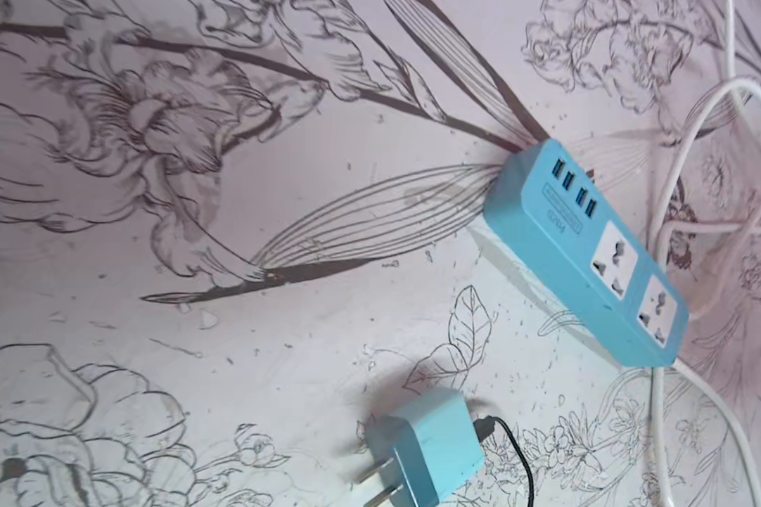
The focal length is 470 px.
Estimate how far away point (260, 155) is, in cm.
20.5
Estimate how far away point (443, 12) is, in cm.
26.1
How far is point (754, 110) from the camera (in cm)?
45.6
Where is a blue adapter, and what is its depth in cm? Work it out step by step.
Position in the image: (425, 453)
Endpoints: (378, 475), (475, 429)
Apparent size = √((475 − 378)² + (475 − 429)²) = 107 px
Physical size ≈ 5.0 cm
Depth = focal length × physical size ÷ apparent size = 470 × 5.0 ÷ 107 = 22.0 cm
